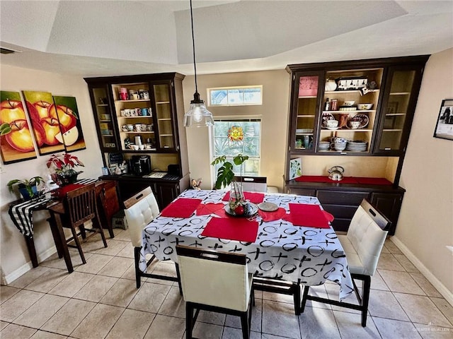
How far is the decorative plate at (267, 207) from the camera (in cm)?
203.1
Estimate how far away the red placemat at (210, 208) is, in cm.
206.6
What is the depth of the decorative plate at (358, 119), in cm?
281.8
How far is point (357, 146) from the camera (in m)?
2.822
